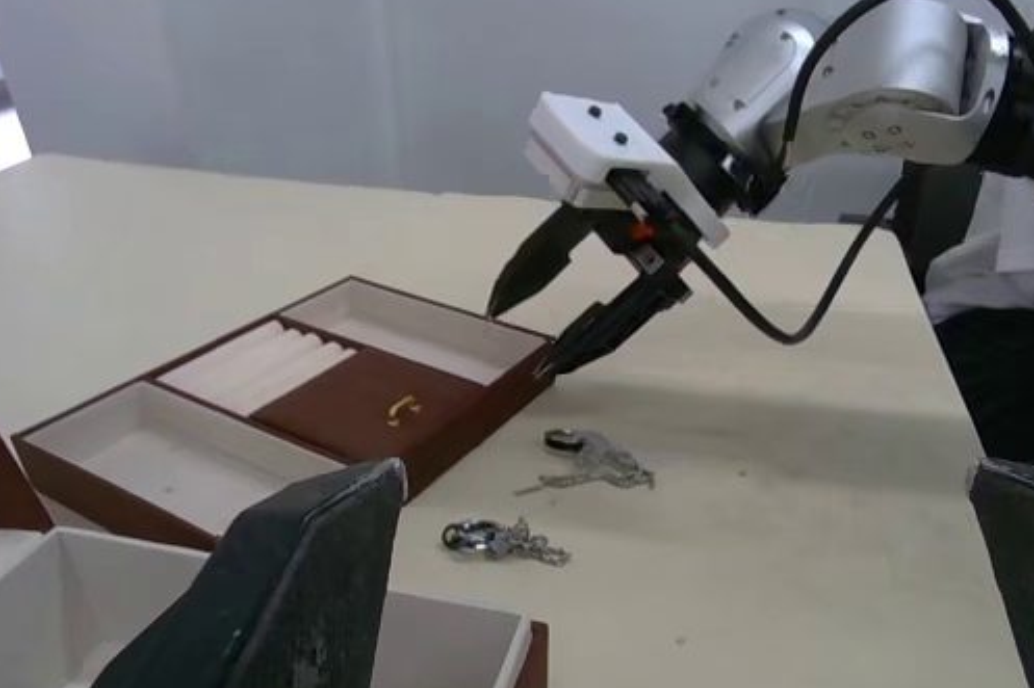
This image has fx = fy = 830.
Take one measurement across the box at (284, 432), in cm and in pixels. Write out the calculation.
True size ≈ 23.1 cm
Edge pixels: (96, 521), (508, 327)
Size in pixels = √((508 − 96)² + (521 − 327)²) = 455 px
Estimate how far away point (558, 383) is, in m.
0.48
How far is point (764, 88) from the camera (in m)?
0.36
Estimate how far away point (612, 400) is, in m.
0.47
